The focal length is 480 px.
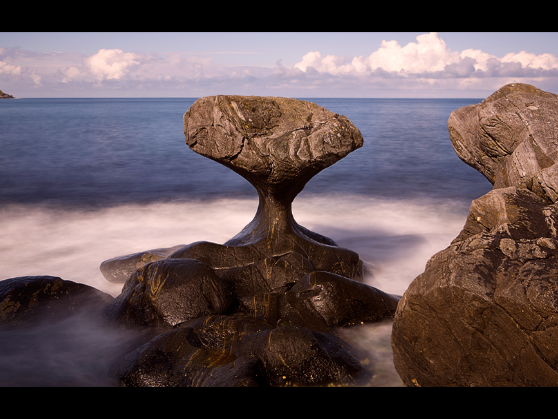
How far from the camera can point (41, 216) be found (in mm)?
8905

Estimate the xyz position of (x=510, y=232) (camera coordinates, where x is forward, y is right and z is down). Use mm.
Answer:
(2855, 1348, 133)

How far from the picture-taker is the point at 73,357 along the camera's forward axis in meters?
4.17

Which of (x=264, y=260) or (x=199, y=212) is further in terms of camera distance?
(x=199, y=212)

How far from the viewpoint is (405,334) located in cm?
305

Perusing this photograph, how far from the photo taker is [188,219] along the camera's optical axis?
9112 millimetres

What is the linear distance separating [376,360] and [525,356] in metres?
1.64

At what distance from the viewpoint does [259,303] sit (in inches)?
189

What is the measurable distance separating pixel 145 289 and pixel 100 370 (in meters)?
0.88

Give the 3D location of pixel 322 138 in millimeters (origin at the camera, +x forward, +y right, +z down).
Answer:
(5120, 462, -752)

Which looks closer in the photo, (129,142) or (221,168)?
(221,168)

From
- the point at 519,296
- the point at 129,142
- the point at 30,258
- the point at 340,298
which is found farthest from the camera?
the point at 129,142

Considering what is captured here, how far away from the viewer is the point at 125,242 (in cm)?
774

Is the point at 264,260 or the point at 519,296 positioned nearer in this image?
the point at 519,296

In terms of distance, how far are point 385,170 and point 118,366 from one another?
10952 millimetres

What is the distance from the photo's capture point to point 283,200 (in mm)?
5734

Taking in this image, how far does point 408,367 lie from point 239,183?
9.41 m

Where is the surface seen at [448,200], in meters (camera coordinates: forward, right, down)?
(10.76, 3.75, -0.19)

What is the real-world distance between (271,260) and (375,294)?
1176mm

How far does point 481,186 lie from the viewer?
1179 cm

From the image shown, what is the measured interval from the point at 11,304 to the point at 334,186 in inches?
330

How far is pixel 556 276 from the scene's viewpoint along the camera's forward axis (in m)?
2.53

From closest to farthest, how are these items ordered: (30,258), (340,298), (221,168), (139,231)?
1. (340,298)
2. (30,258)
3. (139,231)
4. (221,168)
